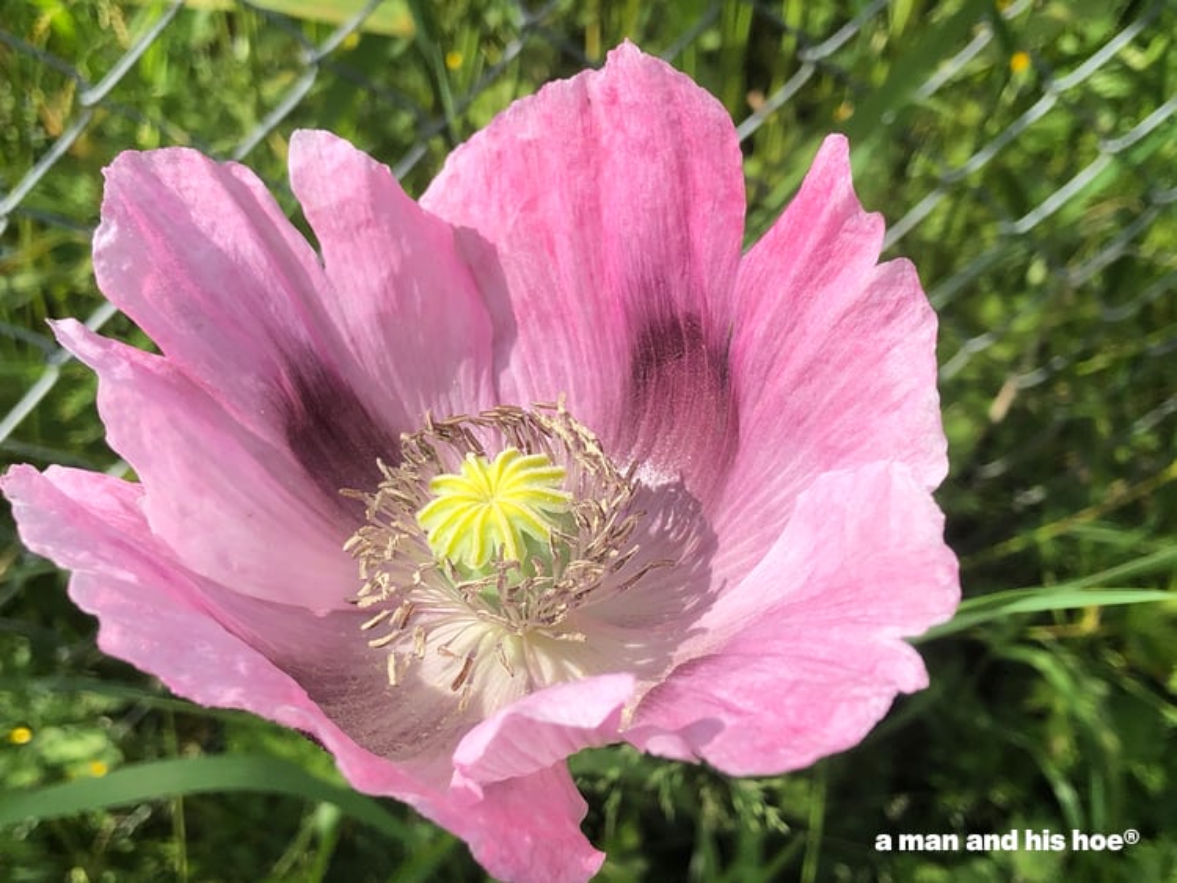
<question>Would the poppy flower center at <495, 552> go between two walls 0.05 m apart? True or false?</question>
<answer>True</answer>
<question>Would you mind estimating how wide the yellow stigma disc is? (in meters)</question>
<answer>0.016 m</answer>
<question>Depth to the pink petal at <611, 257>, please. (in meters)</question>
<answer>0.186 m</answer>
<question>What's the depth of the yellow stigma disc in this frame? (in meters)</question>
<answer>0.185 m</answer>
